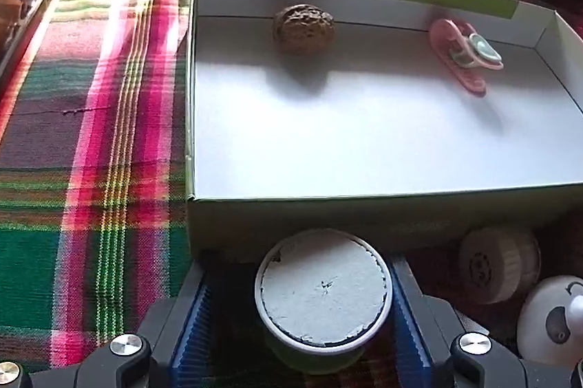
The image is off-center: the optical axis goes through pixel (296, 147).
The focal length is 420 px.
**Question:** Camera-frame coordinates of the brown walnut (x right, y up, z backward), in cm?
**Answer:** [0.2, 6.0, -19.5]

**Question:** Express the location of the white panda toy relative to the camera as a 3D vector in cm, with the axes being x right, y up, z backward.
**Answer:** [8.7, -5.6, -11.3]

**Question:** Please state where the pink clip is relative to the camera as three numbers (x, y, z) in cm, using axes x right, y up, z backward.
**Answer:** [9.3, 5.8, -21.8]

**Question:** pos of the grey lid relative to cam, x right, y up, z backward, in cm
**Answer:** [0.6, -3.6, -9.9]

